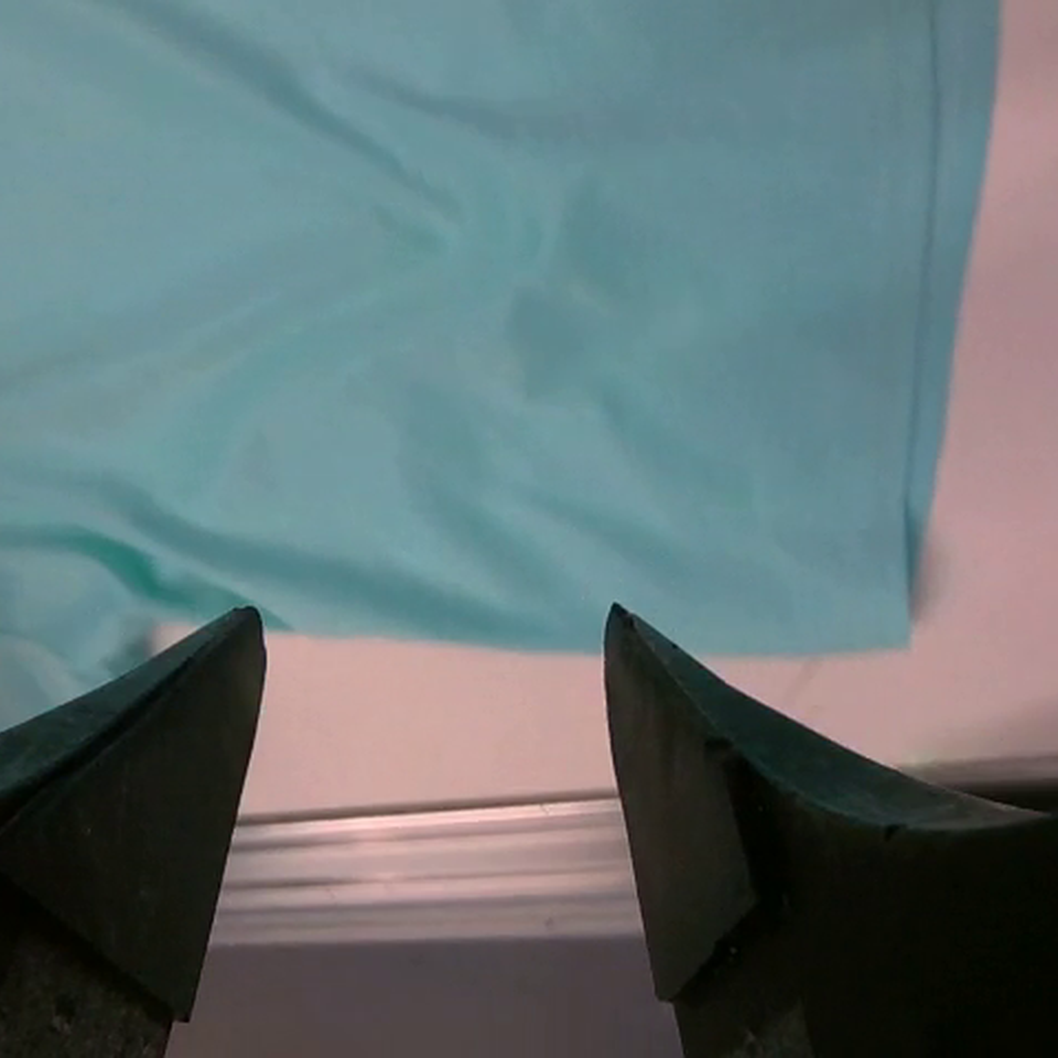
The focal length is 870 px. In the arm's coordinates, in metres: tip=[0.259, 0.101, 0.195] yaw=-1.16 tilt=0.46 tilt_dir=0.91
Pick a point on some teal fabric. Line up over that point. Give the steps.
Teal fabric: pixel (470, 320)
Where the gripper would land: (574, 344)
Error right in the image ≈ -0.038 m
Error up in the image ≈ 0.007 m
Image right, in the arm's axes = (cos(yaw), sin(yaw)) = (cos(-1.16), sin(-1.16)) = (0.399, -0.917)
Image up, in the arm's axes = (-sin(yaw), cos(yaw)) = (0.917, 0.399)
Move = error right · image right + error up · image up = -0.038 · (0.399, -0.917) + 0.007 · (0.917, 0.399) = (-0.009, 0.038) m
Target = tip + move = (0.259, 0.101) + (-0.009, 0.038) = (0.250, 0.139) m
Length of the move = √((-0.009)² + 0.038²) = 0.039 m
Already lined up (within 0.02 m)? 0.039 ≥ 0.02, so no
